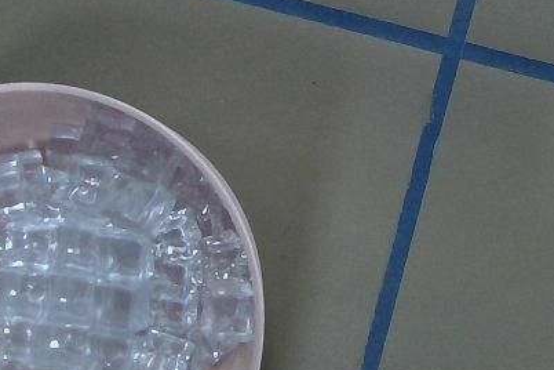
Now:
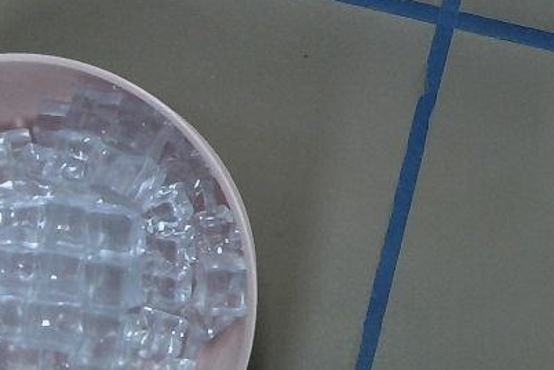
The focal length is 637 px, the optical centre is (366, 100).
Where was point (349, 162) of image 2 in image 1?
[354, 187]
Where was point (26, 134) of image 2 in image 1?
[38, 156]
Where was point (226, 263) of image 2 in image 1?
[233, 288]
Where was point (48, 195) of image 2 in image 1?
[59, 218]
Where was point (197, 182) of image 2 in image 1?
[206, 208]
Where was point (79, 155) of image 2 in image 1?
[90, 180]
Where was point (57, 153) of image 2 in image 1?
[69, 177]
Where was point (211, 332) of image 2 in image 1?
[216, 354]
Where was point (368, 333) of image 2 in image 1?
[369, 356]
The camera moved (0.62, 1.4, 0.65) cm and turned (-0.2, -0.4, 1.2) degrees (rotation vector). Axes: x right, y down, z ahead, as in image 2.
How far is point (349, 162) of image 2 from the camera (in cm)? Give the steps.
Match in image 1: (354, 187)
Lens distortion: small
Corrected for the turn = (354, 187) rotated by (0.2, 0.4, -1.2) degrees = (360, 185)
Shift in y = 185 - 162 = 23 px
Pixels from centre = 185 - 100 = 85 px
Depth = (focal length * move down - pixels from centre * move ahead) / shift = (637 * 1.4 - 85 * 0.65) / 23 = (891.8 - 55.25) / 23 = 836.55 / 23 = 36.4 cm
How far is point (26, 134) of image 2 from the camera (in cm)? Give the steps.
Match in image 1: (38, 156)
Lens distortion: small
Corrected for the turn = (38, 156) rotated by (0.2, 0.4, -1.2) degrees = (45, 160)
Shift in y = 160 - 134 = 26 px
Pixels from centre = 160 - 100 = 60 px
Depth = (focal length * move down - pixels from centre * move ahead) / shift = (637 * 1.4 - 60 * 0.65) / 26 = (891.8 - 39) / 26 = 852.8 / 26 = 32.8 cm
